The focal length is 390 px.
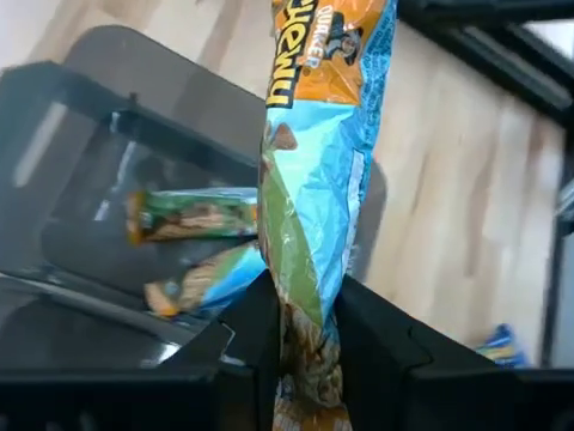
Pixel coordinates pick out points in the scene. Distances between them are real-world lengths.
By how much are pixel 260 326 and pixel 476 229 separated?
36.8cm

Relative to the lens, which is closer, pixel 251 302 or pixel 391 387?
pixel 391 387

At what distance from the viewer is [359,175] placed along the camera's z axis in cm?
9.7

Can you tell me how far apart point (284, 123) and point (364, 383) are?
5.9 cm

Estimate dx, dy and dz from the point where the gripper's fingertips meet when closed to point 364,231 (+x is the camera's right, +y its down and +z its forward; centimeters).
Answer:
(6.0, -0.6, 22.3)

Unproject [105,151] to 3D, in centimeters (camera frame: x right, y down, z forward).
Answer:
(-12.6, -4.4, 26.2)

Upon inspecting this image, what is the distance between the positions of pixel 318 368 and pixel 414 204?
301 millimetres

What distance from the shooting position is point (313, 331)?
84 mm

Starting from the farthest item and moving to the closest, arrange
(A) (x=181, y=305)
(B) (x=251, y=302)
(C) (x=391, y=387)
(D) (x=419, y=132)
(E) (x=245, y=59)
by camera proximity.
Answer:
(D) (x=419, y=132), (E) (x=245, y=59), (A) (x=181, y=305), (B) (x=251, y=302), (C) (x=391, y=387)

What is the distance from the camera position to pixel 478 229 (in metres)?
0.387

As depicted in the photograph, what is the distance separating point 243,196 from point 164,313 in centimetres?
9.4

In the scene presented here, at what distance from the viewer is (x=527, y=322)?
39.1 centimetres

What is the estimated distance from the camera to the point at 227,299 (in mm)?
250

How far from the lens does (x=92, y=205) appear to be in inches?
9.93

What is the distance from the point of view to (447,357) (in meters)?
0.061

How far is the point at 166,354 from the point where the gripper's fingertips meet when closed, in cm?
18.1

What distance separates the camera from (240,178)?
11.69 inches

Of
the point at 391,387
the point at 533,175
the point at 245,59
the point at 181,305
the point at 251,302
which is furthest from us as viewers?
the point at 533,175

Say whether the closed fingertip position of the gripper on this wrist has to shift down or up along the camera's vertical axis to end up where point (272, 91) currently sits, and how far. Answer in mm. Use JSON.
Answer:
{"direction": "up", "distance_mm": 51}

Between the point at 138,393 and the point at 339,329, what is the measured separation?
60mm

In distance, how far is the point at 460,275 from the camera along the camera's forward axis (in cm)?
36.8

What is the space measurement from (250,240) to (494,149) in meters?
0.295

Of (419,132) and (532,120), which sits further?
(532,120)

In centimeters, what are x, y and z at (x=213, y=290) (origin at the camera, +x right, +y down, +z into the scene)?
(-4.7, 4.7, 24.2)

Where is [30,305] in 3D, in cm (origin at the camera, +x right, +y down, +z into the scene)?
(-15.7, 5.5, 22.7)

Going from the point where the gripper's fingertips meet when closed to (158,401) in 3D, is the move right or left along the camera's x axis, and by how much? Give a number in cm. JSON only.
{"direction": "left", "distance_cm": 1.6}

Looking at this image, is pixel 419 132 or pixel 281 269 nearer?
pixel 281 269
